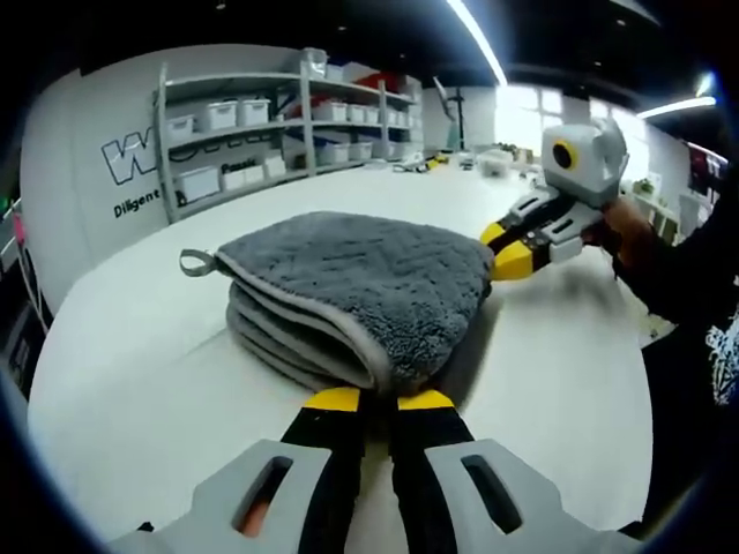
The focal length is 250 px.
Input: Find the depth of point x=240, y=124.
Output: 63.6 inches
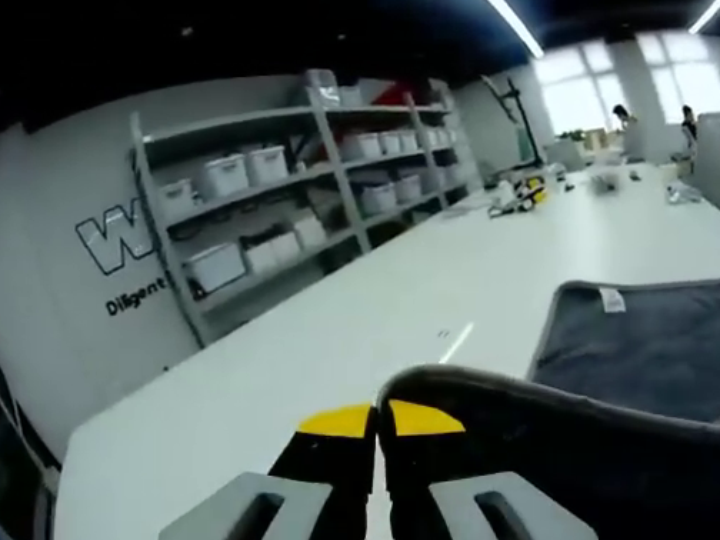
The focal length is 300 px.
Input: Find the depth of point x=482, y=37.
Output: 127.2 inches
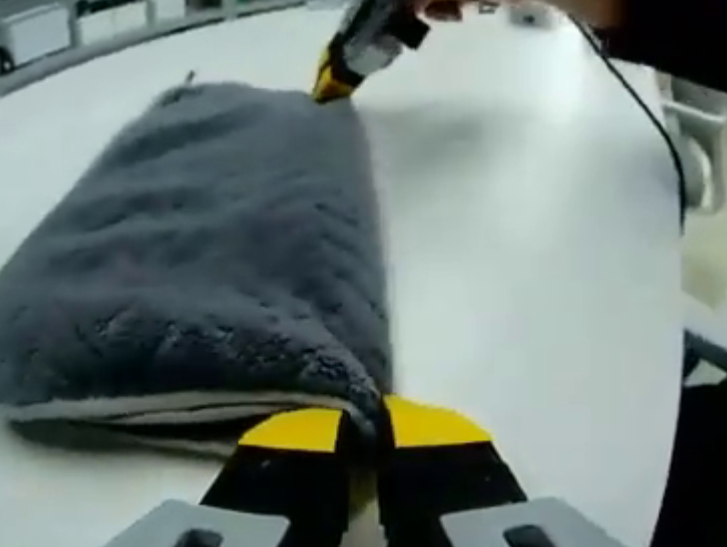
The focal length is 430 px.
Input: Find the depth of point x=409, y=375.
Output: 6.0 inches
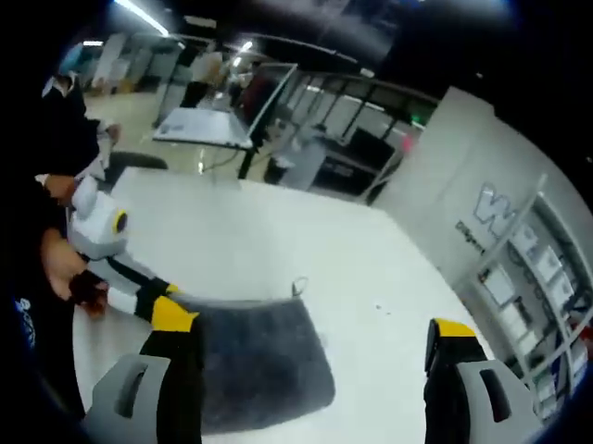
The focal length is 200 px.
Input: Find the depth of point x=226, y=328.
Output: 7.4 inches
